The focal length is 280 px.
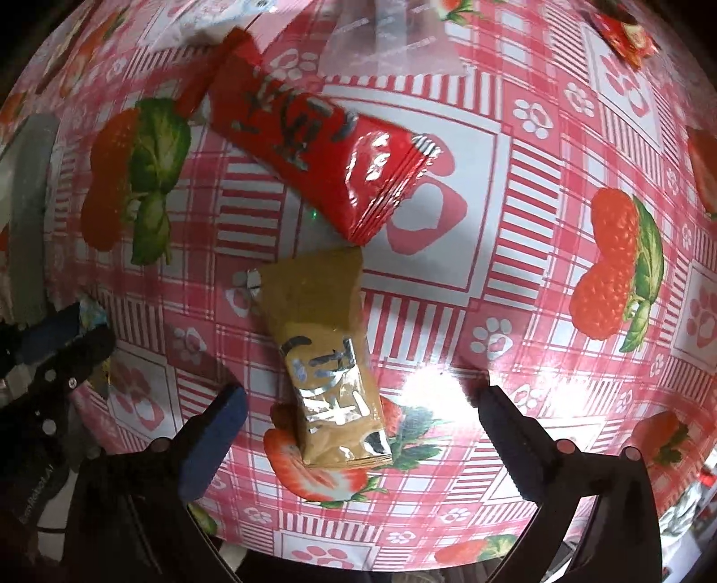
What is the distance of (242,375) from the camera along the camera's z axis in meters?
0.129

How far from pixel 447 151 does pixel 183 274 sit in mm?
133

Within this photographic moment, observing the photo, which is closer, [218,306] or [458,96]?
[458,96]

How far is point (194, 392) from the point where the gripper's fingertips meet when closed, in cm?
9.8

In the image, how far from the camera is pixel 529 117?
90mm

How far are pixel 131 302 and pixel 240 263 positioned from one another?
0.269ft

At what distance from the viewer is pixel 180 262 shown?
0.373ft

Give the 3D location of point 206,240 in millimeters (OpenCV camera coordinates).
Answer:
(-71, -30, 111)

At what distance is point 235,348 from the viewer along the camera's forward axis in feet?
0.411

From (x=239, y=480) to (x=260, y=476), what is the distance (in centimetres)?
2.0

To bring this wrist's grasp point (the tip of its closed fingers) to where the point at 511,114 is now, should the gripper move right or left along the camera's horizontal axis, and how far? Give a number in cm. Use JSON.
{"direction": "right", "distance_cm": 6.9}

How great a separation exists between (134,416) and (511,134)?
0.971 ft

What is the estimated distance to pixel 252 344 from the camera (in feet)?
0.408

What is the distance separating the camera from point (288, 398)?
0.132m

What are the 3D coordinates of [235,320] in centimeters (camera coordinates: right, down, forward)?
(-5.9, 0.7, 12.1)

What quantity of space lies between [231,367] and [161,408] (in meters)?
0.078

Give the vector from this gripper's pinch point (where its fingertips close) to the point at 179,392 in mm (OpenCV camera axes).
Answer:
(-110, 15, 6)

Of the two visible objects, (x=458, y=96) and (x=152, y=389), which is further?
(x=152, y=389)

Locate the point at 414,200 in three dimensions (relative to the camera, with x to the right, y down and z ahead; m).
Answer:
(0.022, -0.043, 0.105)

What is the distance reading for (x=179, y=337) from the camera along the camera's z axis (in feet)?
0.410

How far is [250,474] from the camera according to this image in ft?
0.498

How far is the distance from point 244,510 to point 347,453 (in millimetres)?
142

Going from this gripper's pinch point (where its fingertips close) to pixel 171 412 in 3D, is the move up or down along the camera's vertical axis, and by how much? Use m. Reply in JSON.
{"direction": "down", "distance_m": 0.033}

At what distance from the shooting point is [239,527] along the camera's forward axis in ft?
0.583

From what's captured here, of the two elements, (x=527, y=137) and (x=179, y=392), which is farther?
(x=179, y=392)
